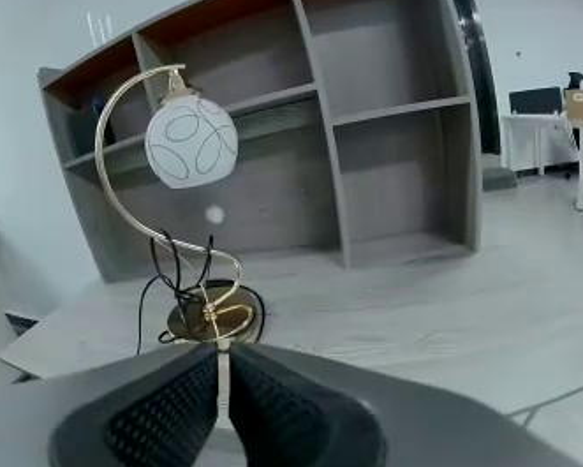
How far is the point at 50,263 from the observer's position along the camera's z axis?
0.715 metres

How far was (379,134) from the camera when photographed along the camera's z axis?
49.3cm

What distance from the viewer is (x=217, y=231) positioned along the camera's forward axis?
602mm

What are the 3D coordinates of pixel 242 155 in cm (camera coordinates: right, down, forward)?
(-9.9, -16.3, 53.3)

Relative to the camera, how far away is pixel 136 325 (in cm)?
38.6

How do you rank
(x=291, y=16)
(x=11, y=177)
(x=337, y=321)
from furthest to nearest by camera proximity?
(x=11, y=177) → (x=291, y=16) → (x=337, y=321)

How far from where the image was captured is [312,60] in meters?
0.353

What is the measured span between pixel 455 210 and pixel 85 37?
3.005 feet

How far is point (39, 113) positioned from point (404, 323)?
100.2 centimetres

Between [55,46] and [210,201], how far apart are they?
631 millimetres

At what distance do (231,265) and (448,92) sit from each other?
0.523m

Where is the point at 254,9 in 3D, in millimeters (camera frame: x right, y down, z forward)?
(-47, -421, 402)

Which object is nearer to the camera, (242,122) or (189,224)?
(242,122)

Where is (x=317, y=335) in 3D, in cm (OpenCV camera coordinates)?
(3.6, 12.7, 33.0)

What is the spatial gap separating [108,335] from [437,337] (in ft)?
1.556

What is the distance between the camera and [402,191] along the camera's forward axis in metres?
0.528

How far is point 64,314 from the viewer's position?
428 mm

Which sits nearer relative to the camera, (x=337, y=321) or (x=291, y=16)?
(x=337, y=321)

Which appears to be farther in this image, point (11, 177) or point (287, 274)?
point (11, 177)

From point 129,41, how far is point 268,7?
275 mm

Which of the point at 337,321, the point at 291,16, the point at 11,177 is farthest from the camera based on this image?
the point at 11,177

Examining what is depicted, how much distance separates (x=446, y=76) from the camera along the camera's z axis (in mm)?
388

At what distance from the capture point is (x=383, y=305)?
0.365 meters
